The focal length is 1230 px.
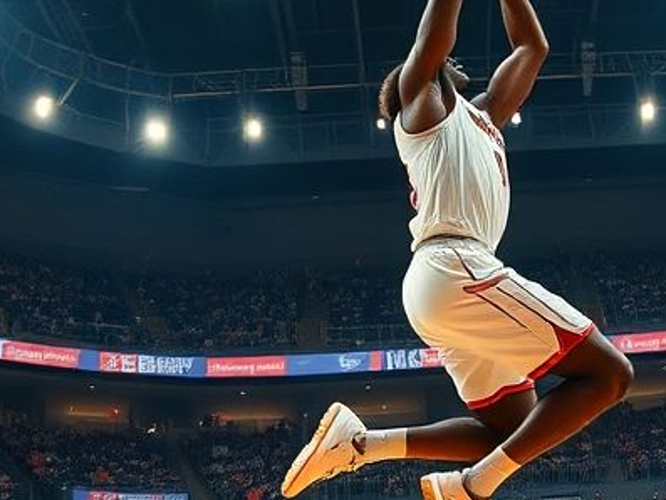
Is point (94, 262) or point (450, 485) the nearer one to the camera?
point (450, 485)

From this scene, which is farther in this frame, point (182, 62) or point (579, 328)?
point (182, 62)

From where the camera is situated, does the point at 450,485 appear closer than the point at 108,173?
Yes

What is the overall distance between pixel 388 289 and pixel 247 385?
4.51m

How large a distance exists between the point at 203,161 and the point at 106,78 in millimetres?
2779

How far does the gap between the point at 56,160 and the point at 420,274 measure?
89.9 ft

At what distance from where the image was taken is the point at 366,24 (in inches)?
1018

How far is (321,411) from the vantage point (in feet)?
104

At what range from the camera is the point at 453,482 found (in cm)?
374

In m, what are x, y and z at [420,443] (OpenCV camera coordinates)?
(0.29, 0.63, 3.96)

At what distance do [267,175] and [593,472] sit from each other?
420 inches

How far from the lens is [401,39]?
26505 mm

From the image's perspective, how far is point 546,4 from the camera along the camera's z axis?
25.0m

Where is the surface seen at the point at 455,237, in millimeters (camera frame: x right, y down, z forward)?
(388, -39, 3851)

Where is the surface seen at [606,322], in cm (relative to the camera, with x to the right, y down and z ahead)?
(665, 177, 2933)

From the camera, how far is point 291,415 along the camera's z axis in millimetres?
32339

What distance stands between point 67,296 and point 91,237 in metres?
1.74

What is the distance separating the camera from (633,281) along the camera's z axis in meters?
30.7

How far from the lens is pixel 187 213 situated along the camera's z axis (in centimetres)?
3272

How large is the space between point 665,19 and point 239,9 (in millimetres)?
9079

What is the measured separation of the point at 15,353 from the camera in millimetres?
27758
